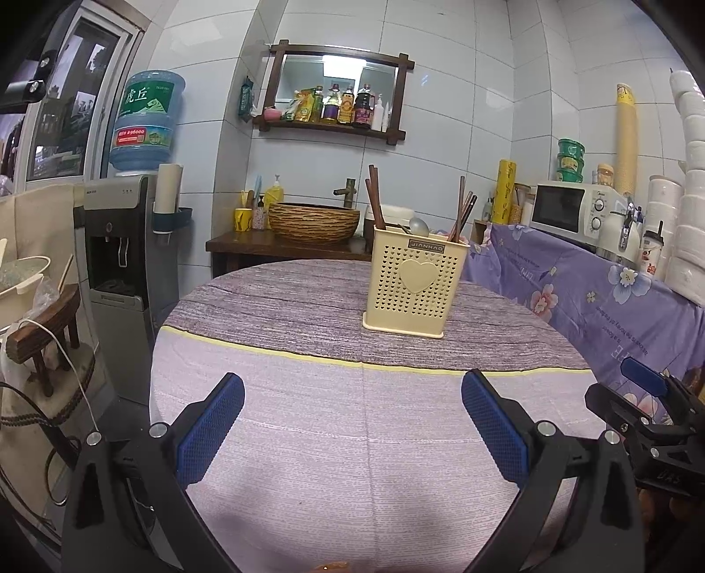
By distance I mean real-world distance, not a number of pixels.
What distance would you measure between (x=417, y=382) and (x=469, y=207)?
0.30 meters

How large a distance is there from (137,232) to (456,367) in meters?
0.94

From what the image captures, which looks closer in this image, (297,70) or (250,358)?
(250,358)

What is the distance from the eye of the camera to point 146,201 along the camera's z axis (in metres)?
0.64

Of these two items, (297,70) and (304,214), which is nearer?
(304,214)

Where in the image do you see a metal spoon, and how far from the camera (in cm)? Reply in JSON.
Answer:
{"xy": [419, 226], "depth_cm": 40.0}

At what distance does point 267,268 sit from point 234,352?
1.187ft

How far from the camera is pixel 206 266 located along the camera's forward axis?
3.230 feet

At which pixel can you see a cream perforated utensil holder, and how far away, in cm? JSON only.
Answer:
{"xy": [413, 287], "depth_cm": 39.0}

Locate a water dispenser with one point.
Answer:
[119,247]

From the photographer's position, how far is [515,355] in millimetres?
383

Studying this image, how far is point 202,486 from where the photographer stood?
0.14m

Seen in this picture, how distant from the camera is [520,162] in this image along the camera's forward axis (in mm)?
1208

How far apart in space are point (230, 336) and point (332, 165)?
3.851ft

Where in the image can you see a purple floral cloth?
(595, 300)

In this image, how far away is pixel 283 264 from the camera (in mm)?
694

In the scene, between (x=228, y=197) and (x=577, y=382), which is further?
(x=228, y=197)

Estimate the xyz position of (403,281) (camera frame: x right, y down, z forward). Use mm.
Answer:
(73, -20, 388)

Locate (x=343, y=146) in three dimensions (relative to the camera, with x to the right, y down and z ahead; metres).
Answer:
(-0.052, -0.763, 1.233)

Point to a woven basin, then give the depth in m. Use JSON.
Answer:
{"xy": [314, 223], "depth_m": 0.947}

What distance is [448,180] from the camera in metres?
1.34

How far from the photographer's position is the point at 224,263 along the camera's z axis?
104.6 cm

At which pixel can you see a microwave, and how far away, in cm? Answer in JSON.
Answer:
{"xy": [569, 207], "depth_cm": 80.2}
